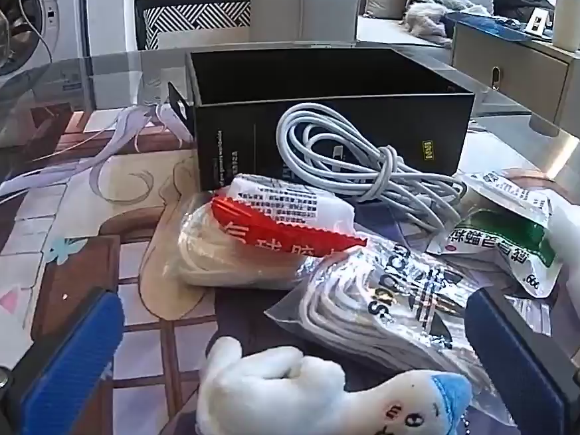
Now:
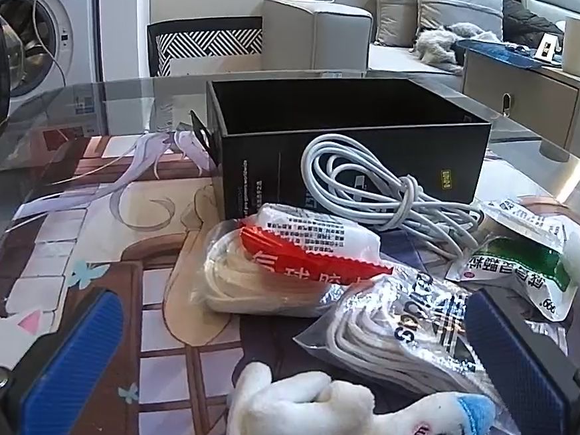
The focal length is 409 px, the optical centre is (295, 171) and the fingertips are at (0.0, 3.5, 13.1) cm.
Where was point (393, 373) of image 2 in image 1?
[368, 348]
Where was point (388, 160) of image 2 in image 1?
[367, 130]
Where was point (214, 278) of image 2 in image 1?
[188, 251]
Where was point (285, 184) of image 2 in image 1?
[261, 155]
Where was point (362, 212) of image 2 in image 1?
[340, 182]
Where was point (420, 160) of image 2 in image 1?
[401, 130]
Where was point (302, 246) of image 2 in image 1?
[273, 217]
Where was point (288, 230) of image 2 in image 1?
[259, 201]
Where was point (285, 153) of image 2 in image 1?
[260, 123]
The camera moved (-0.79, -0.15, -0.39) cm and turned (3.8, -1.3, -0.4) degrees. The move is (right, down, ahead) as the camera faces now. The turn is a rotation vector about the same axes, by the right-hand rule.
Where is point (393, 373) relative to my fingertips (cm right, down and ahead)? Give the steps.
In image 1: (368, 348)
Lens distortion: too large to triangulate
Estimated depth ≈ 14.0 cm
Right of the camera ≈ 3.8 cm
Down from the camera ≈ 7.8 cm
From the fingertips = (right, down, depth) − fingertips = (3.8, 7.8, 14.0) − (0.0, 3.5, 13.1) = (3.8, 4.3, 0.9) cm
Would the fingertips close on that exact spot? no
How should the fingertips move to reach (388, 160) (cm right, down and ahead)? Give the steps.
In image 1: (367, 130)
Lens distortion: too large to triangulate
Estimated depth ≈ 23.9 cm
Right of the camera ≈ 5.6 cm
Down from the camera ≈ -0.6 cm
From the fingertips = (right, down, depth) − fingertips = (5.6, -0.6, 23.9) − (0.0, 3.5, 13.1) = (5.6, -4.1, 10.8) cm
Would the fingertips close on that exact spot? no
